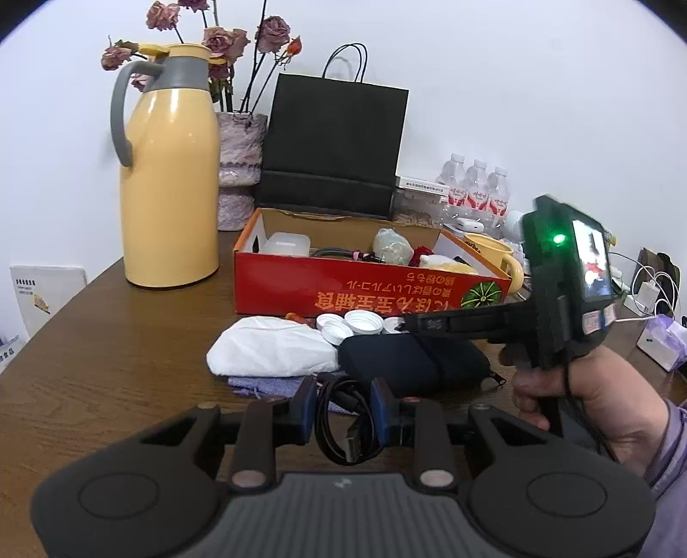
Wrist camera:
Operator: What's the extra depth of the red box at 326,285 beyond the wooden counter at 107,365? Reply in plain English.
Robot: Measured from the camera, the red box at 326,285 sits behind the wooden counter at 107,365 by 10.5 centimeters.
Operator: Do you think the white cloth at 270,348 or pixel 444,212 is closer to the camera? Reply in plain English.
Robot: From the camera's viewpoint, the closer of the white cloth at 270,348 and pixel 444,212 is the white cloth at 270,348.
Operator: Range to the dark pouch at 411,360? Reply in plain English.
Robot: Seen from the camera, the dark pouch at 411,360 lies at a depth of 25.4 centimeters.
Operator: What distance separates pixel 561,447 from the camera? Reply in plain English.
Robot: From the look of it, pixel 561,447 is 6.1 centimeters from the camera.
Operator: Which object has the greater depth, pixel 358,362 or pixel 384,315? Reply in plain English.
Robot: As for pixel 358,362 and pixel 384,315, the farther away is pixel 384,315.
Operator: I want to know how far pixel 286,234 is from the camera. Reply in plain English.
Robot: Looking through the camera, pixel 286,234 is about 46.4 centimeters away.
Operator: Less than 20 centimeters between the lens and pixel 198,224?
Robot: nope
